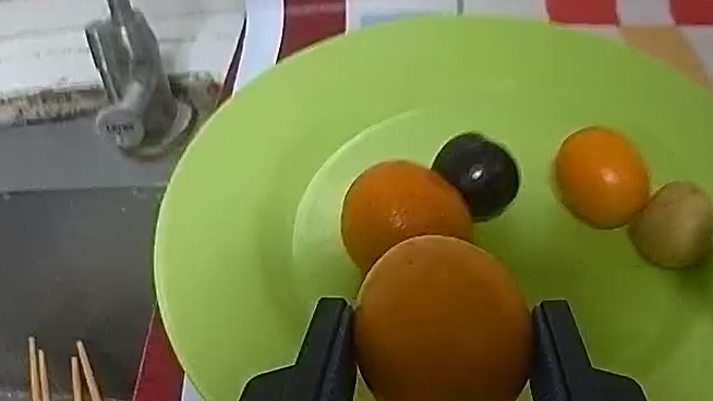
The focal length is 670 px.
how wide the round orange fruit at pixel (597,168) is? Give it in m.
0.031m
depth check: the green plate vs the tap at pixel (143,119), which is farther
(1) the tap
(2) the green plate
1
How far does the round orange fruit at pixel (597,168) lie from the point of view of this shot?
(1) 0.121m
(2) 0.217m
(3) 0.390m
2
